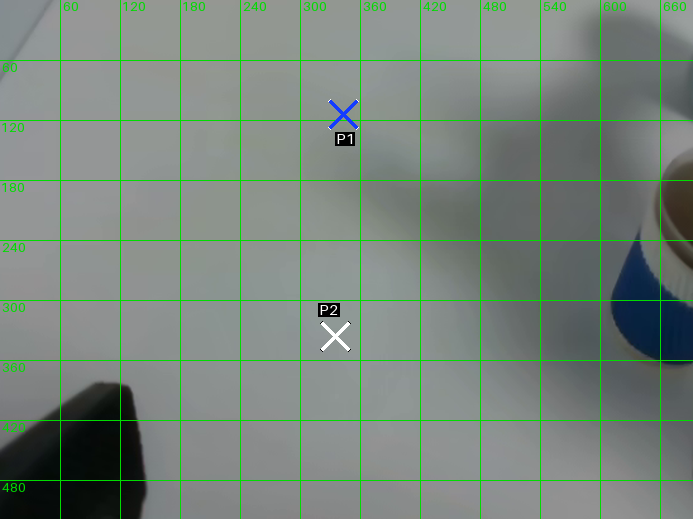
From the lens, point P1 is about 54 cm away.
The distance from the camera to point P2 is 44 cm.
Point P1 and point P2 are 18 cm apart.
